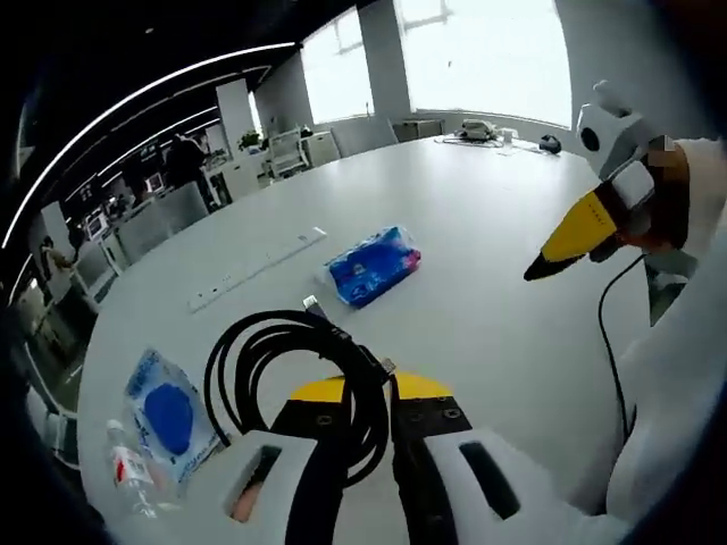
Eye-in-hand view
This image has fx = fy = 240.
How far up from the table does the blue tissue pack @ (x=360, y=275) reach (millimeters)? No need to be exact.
32
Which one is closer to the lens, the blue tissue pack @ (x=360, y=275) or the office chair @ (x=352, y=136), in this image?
blue tissue pack
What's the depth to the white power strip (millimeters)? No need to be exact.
349
